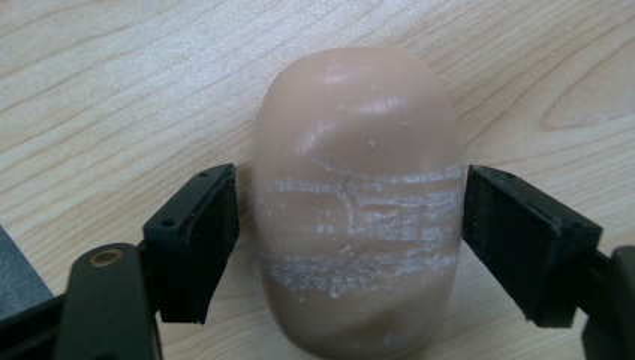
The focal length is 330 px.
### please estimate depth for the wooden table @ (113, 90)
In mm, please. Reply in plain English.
By my estimate, the wooden table @ (113, 90) is 98 mm from the camera.

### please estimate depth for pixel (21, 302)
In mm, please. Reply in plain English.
By my estimate, pixel (21, 302) is 115 mm from the camera.

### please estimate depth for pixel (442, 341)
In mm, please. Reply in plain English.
By my estimate, pixel (442, 341) is 116 mm from the camera.

